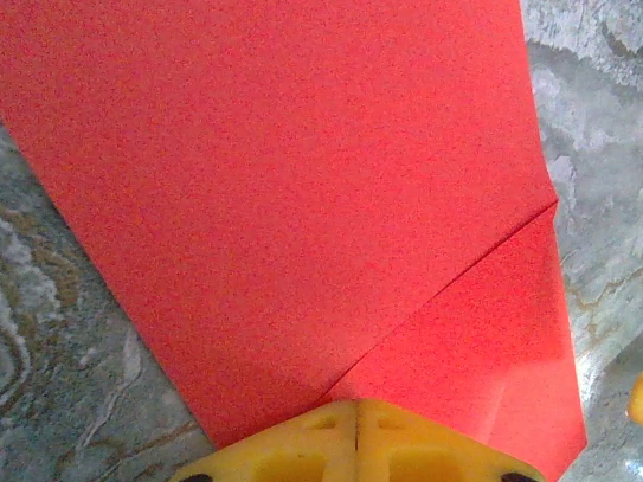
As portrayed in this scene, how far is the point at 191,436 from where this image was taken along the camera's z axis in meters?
0.076

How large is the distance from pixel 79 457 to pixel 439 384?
0.239 feet

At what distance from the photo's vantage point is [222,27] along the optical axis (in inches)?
2.67

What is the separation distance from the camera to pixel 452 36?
0.091 metres

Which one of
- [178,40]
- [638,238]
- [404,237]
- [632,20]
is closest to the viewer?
[178,40]

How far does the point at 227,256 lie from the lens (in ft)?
0.242

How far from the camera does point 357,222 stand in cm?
8.6

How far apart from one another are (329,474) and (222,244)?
0.122 feet

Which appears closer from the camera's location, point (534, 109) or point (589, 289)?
point (534, 109)

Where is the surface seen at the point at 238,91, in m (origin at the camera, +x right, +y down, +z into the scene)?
(-0.012, -0.022, 0.071)

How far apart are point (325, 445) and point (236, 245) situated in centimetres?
3.4

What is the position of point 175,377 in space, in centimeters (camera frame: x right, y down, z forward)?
(-2.2, 2.1, 7.2)

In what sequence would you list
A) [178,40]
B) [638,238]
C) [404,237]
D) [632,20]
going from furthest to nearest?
1. [638,238]
2. [632,20]
3. [404,237]
4. [178,40]

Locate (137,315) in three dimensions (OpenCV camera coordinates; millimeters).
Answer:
(-26, 11, 68)

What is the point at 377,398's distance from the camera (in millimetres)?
96

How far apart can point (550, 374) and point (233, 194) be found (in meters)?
0.111

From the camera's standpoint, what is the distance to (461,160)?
0.321 ft

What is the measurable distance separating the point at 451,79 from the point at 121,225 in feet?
0.222

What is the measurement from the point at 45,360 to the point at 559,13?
0.125 metres

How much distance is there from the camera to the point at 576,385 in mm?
142

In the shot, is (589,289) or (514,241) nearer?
(514,241)

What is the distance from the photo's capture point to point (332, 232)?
83mm

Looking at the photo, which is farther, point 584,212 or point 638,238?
point 638,238
